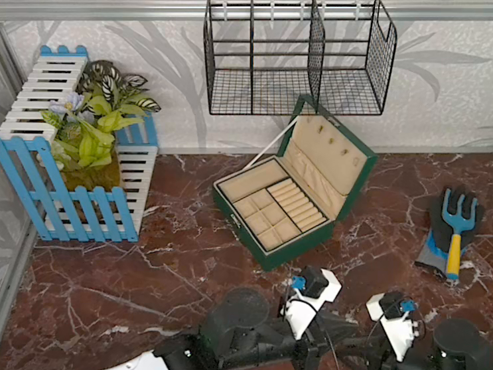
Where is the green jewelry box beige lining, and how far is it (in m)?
(279, 206), 1.052 m
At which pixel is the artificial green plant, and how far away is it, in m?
(83, 125), 0.899 m
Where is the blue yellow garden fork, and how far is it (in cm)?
(458, 221), 106.9 cm
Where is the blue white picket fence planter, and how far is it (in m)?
(24, 145), 0.864 m
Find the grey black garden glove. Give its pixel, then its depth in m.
(432, 258), 1.030 m
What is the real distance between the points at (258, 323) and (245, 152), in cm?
72.1
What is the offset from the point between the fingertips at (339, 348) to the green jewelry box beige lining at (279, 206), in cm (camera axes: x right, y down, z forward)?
-8.5, -21.8, 27.6
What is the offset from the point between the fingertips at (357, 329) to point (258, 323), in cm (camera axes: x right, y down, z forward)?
-14.0, -4.4, -13.1
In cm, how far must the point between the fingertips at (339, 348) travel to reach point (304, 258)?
27.6
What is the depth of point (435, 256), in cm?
103.2
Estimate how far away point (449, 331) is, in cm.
63.7
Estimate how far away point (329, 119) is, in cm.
100.9
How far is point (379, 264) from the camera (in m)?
1.03
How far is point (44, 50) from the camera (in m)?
1.05
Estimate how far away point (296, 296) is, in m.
0.62
